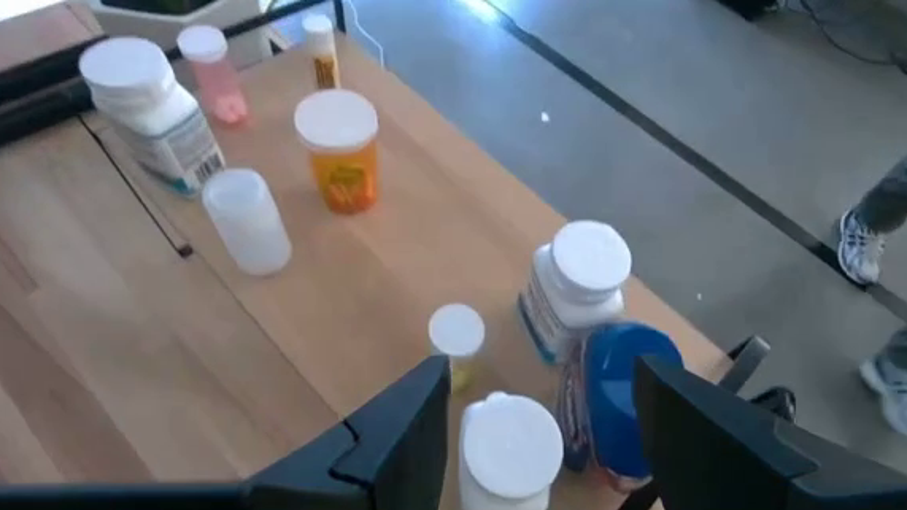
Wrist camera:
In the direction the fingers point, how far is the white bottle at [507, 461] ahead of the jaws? 6.0 centimeters.
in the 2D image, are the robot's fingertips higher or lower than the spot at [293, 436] Higher.
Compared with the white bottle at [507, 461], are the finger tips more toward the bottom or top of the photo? Top.
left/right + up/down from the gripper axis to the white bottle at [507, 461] Left 0.8 centimeters, down 7.2 centimeters.
